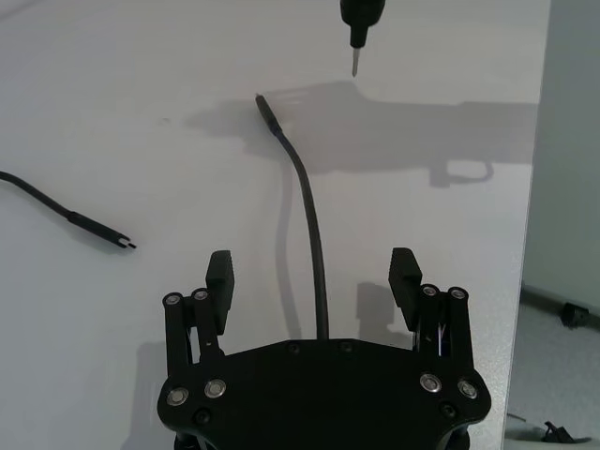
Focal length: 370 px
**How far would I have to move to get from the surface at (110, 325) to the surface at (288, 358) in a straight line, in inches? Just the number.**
3.9

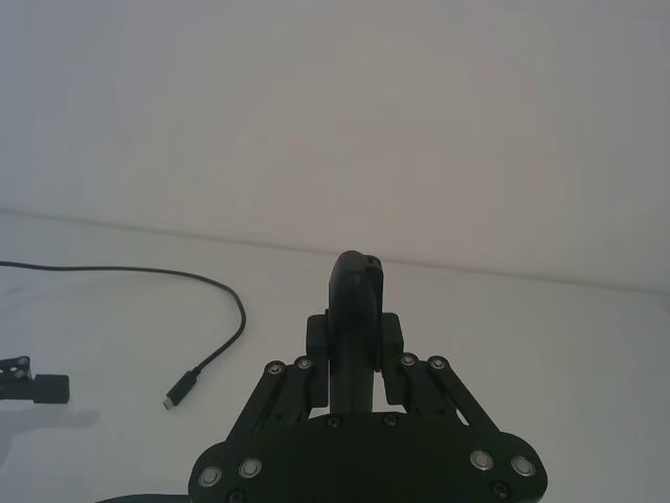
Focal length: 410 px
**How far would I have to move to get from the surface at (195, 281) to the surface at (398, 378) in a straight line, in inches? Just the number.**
13.5

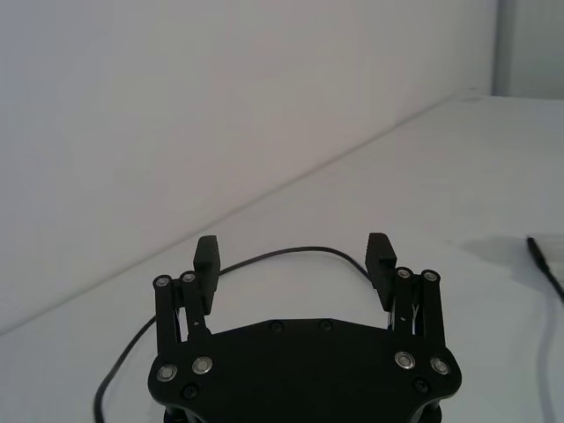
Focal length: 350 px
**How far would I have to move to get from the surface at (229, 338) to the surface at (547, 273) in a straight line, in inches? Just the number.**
12.0

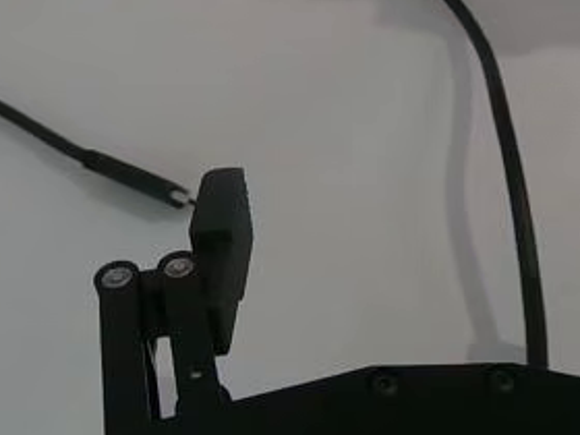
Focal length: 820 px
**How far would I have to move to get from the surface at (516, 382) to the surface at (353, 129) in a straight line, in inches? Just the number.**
6.2

